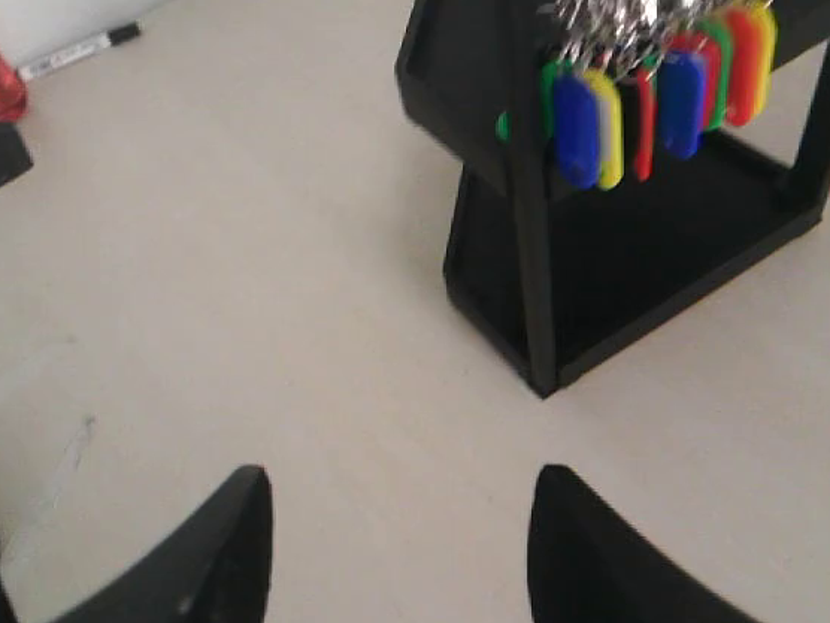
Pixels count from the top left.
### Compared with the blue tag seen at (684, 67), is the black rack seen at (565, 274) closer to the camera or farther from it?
Farther.

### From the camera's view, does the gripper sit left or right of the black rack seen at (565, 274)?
Left.

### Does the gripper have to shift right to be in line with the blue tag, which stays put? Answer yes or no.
Yes.

